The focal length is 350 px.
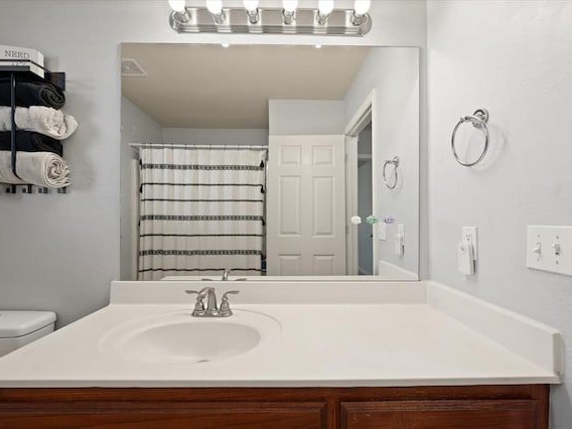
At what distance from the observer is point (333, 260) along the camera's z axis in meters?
1.48

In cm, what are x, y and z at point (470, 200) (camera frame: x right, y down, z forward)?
(59, -4, 113)

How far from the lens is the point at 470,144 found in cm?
112

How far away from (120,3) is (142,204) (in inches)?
32.2

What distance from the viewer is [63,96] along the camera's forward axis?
1394 mm

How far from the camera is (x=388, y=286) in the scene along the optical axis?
1.45m

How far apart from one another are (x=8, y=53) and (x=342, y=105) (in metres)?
1.32

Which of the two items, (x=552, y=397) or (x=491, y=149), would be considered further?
(x=491, y=149)

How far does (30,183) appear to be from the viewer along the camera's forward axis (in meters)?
1.33

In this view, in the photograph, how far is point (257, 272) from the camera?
148cm

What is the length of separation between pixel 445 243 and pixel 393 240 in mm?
228

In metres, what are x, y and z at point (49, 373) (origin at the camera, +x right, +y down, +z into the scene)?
(-0.54, 0.36, 0.80)

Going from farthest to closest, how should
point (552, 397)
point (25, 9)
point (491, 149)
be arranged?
1. point (25, 9)
2. point (491, 149)
3. point (552, 397)

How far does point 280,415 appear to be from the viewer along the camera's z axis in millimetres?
798

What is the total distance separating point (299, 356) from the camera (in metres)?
0.89

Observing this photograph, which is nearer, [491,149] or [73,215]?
[491,149]

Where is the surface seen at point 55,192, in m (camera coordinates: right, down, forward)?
(-0.93, -0.09, 1.41)

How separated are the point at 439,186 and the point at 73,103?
4.89 feet

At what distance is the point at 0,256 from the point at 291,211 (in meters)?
1.18

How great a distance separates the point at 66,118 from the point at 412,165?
1.40 metres

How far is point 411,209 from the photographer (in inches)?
57.8

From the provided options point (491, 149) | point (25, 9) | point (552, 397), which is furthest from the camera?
point (25, 9)

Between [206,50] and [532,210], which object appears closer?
[532,210]
